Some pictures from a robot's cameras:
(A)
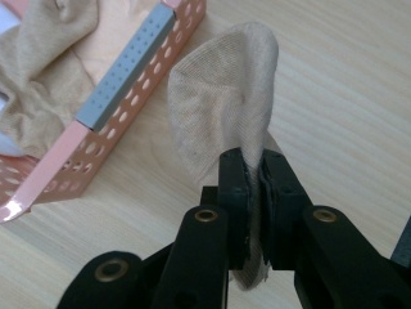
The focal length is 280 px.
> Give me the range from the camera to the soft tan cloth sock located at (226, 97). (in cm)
~13.3 centimetres
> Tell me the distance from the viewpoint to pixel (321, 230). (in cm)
~6.4 centimetres
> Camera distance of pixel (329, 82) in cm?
~23.0 centimetres
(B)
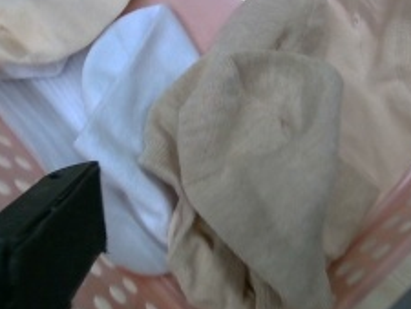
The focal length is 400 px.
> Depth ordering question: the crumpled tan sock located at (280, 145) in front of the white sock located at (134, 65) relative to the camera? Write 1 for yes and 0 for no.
1
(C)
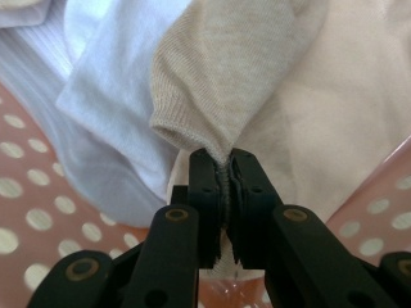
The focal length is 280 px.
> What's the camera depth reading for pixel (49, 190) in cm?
~10.7 centimetres
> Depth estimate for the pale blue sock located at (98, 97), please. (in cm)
~10.4 centimetres
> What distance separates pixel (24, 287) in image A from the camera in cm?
~22.1 centimetres
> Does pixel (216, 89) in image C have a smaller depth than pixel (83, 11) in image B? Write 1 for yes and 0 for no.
1
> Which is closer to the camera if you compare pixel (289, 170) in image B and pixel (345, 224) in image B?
pixel (289, 170) in image B
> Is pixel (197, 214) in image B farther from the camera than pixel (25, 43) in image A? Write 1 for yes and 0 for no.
0
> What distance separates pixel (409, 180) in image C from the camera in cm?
~11.6 centimetres
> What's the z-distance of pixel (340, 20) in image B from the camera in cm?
~19.8 centimetres
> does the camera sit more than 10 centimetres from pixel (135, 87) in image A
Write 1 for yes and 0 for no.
1
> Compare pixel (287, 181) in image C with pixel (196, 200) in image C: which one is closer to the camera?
pixel (196, 200) in image C
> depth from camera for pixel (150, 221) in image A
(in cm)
~22.2 centimetres
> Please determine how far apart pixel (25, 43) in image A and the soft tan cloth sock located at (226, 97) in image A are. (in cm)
~17.1 centimetres
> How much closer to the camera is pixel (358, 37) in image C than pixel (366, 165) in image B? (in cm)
6.4 centimetres
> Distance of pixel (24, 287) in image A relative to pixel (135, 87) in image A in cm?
~17.4 centimetres
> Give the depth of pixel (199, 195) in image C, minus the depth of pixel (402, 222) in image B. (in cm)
-8.6 centimetres
